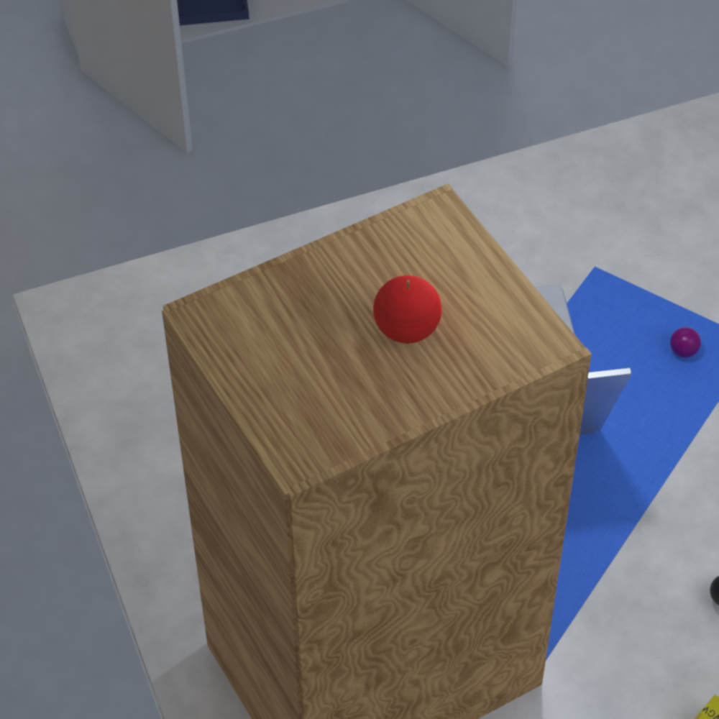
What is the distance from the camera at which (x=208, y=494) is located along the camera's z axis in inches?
72.08

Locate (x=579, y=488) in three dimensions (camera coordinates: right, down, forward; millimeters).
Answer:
(272, 160, 2306)

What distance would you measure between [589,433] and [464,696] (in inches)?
17.74

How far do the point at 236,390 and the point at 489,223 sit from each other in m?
1.013

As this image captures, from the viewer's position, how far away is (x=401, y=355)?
1.660 meters

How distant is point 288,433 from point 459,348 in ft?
0.582

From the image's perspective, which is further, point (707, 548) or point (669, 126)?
point (669, 126)

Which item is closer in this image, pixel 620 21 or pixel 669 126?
pixel 669 126

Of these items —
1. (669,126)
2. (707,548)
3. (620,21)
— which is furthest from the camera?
(620,21)

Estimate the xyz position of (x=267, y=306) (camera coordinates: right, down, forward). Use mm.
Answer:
(-84, -48, 1696)

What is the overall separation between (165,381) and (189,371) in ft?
2.387

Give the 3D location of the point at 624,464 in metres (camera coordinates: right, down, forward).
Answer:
(0.331, 0.131, 2.328)

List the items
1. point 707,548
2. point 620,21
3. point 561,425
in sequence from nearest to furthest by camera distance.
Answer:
point 561,425 → point 707,548 → point 620,21

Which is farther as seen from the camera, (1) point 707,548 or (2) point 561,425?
(1) point 707,548

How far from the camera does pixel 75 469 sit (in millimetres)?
2328

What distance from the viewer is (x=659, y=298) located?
8.190ft

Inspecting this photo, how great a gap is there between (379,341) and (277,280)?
12.0 cm

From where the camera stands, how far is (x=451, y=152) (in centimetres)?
367.5

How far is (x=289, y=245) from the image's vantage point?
256.0 centimetres

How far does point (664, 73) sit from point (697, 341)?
1.524 metres

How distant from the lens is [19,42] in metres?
3.881

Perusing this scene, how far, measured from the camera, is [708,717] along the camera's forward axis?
2072 millimetres

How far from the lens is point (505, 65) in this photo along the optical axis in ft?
12.570
